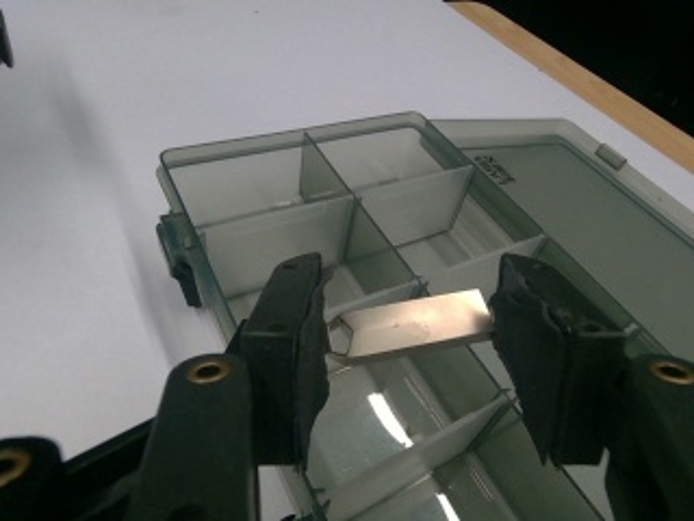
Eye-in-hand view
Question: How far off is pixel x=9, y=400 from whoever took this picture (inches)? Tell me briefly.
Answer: Seen from the camera, pixel x=9, y=400 lies at a depth of 6.4 in.

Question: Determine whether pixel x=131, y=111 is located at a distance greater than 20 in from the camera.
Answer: Nope.

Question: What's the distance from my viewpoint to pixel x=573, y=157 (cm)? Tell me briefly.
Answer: From the lens, pixel x=573, y=157 is about 30.8 cm away.

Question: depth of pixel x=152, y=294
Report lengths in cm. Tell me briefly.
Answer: Pixel x=152, y=294 lies at roughly 19.9 cm from the camera.

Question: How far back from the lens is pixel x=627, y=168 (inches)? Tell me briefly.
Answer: The range from the camera to pixel x=627, y=168 is 12.0 in.

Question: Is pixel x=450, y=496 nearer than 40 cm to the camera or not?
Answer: Yep.

